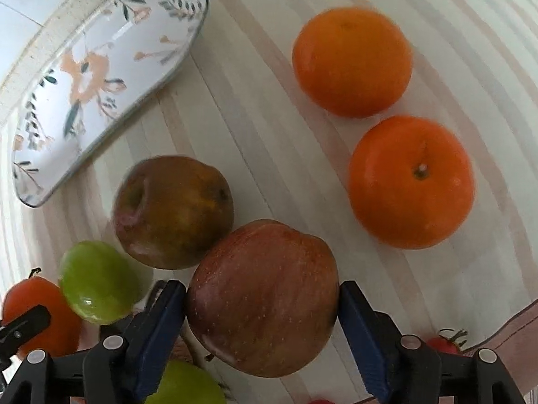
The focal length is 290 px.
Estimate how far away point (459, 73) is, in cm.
13.7
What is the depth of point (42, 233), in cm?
24.2
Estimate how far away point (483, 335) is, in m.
0.121
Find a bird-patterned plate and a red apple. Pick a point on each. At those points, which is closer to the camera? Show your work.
Bird-patterned plate: at (116, 74), depth ≈ 21.3 cm
Red apple: at (263, 298), depth ≈ 9.8 cm
Compare the depths: 9.8 < 21.3
Closer to the camera: red apple
